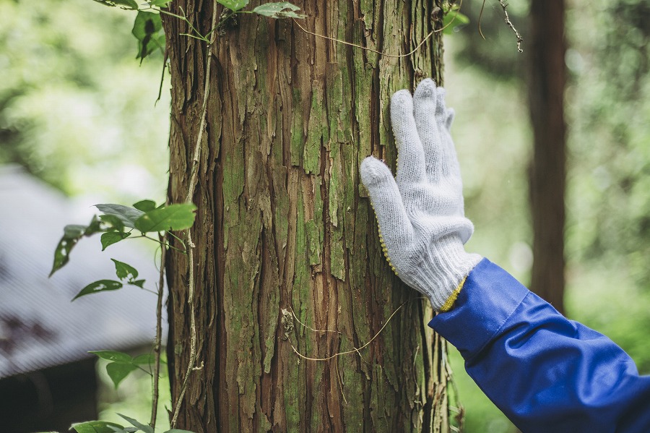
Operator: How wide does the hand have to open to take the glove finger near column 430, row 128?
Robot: roughly 2.1 cm
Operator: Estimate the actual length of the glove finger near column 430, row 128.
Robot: I'd put the glove finger near column 430, row 128 at 9.5 cm.
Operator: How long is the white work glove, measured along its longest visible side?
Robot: close to 20.0 cm
